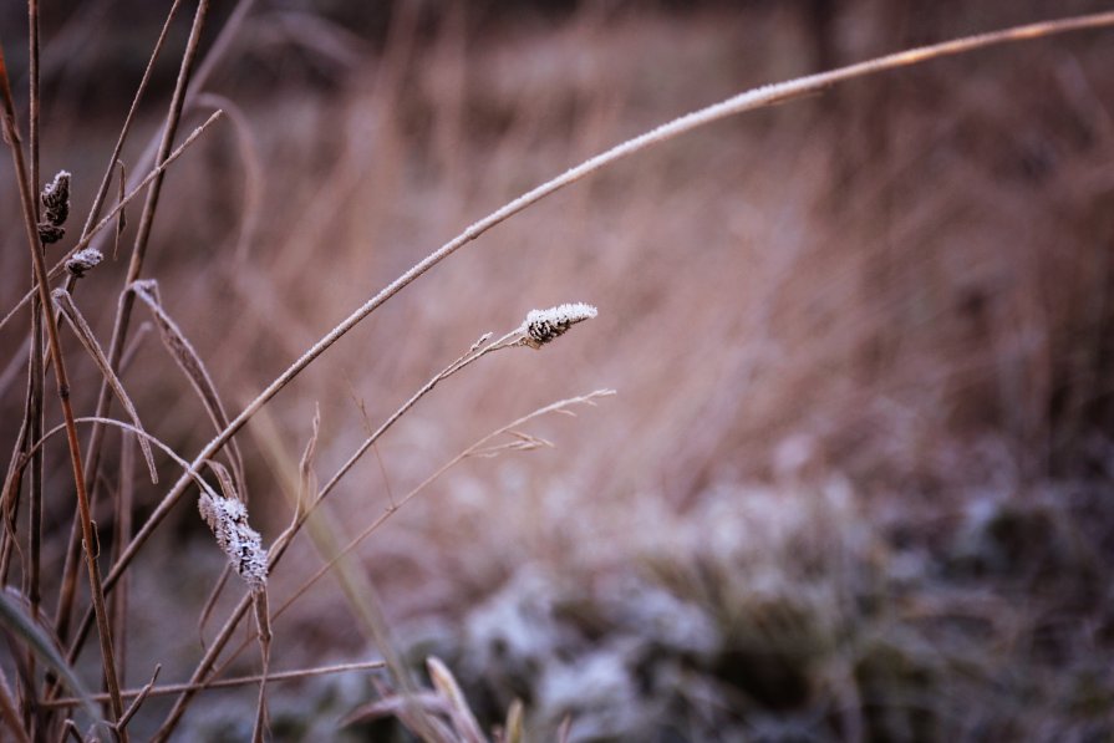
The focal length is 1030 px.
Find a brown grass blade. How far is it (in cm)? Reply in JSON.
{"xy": [191, 370], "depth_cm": 24.0}
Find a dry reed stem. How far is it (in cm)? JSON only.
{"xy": [37, 344], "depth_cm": 22.4}
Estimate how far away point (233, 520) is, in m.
0.197
